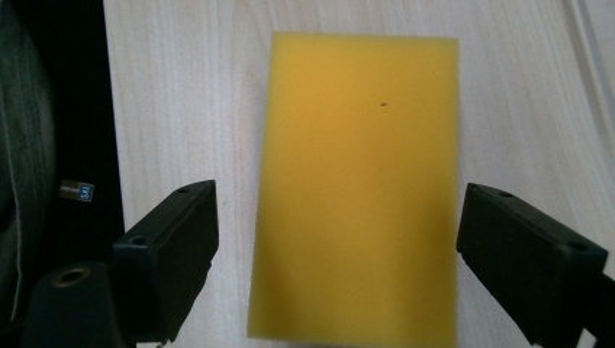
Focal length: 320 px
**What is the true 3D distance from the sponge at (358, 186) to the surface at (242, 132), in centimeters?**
6.7 cm

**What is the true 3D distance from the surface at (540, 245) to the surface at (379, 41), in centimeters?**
8.4 cm

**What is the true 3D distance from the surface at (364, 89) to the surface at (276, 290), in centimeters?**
7.7 cm

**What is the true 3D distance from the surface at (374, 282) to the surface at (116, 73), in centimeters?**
15.5 cm

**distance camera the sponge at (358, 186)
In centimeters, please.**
10.9 cm

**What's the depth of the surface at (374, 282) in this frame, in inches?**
4.1 in

